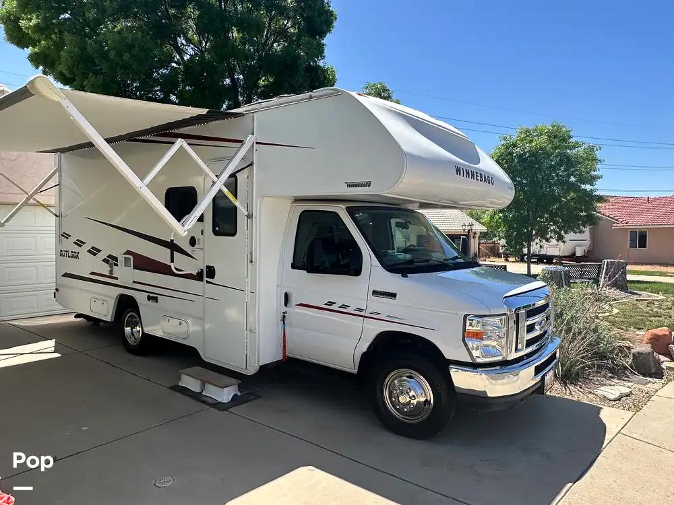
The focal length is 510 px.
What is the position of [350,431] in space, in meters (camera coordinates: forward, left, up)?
(4.85, -0.13, -1.71)

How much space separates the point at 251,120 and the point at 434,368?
3.20 metres

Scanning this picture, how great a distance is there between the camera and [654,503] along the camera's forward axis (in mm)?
3770

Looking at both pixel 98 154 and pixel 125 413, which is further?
pixel 98 154

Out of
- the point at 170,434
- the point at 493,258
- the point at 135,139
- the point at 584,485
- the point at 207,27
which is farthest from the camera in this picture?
the point at 493,258

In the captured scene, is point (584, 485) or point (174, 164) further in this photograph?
point (174, 164)

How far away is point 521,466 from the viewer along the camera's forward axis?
4.26 meters

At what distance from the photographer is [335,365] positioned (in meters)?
5.09

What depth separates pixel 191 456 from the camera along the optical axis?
428 cm

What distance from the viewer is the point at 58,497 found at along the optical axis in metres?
3.62

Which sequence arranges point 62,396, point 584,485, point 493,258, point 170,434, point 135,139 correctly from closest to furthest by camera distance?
point 584,485 < point 170,434 < point 62,396 < point 135,139 < point 493,258

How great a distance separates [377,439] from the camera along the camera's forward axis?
184 inches

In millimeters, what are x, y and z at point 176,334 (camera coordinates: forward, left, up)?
(6352, 2004, -1025)

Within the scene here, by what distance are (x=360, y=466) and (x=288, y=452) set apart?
2.16ft

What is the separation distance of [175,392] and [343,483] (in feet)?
8.78

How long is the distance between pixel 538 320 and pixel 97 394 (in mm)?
4807

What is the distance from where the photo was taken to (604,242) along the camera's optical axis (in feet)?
117

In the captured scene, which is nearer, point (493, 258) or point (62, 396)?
point (62, 396)

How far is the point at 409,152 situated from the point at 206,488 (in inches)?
124

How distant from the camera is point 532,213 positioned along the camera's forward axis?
19000mm

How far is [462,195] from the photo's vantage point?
5375 millimetres

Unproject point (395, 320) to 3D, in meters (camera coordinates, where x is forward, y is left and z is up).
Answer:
(4.60, -0.53, -0.61)

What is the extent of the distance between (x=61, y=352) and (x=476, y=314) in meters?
6.20
